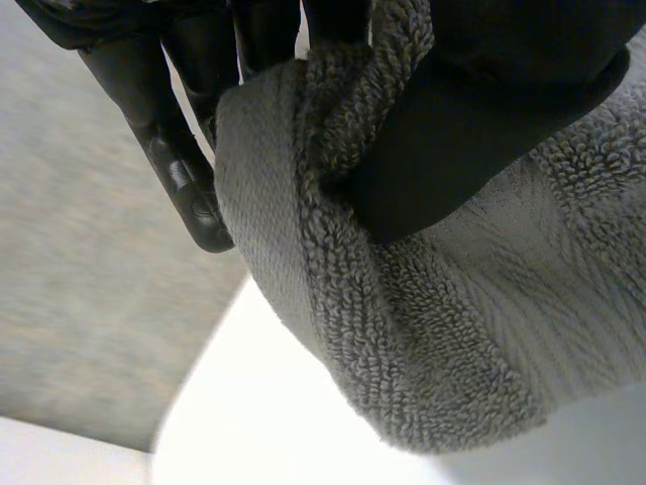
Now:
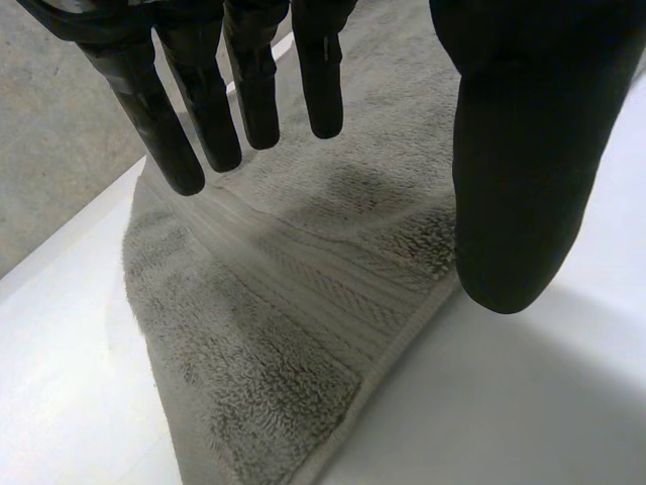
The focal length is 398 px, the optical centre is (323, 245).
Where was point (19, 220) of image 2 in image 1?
[166, 356]
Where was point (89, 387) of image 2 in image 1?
out of view
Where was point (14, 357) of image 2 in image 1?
out of view
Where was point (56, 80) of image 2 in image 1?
[164, 208]
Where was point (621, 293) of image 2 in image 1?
out of view
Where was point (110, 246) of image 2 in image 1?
[295, 393]
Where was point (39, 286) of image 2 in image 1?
[223, 443]
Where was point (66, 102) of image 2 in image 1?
[178, 226]
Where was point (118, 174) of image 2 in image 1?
[242, 279]
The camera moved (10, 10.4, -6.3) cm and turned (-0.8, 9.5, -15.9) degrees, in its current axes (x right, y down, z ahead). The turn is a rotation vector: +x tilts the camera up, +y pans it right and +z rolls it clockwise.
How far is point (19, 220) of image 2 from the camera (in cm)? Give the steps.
Match in image 1: (166, 356)
Lens distortion: small
Corrected for the turn = (166, 356) rotated by (0.8, -9.5, 15.9) degrees = (58, 299)
Shift in y = 299 − 220 = 79 px
Pixels from centre = 299 − 245 = 54 px
Depth = (focal length × move down − pixels from centre × move ahead) ÷ shift = (398 × 10.4 − 54 × (-6.3)) ÷ 79 = (4139.2 − (-340.2)) ÷ 79 = 4479.4 ÷ 79 = 56.7 cm
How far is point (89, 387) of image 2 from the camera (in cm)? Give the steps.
Match in image 1: out of view, so can't triangulate
Depth by eye ≈ 23.3 cm
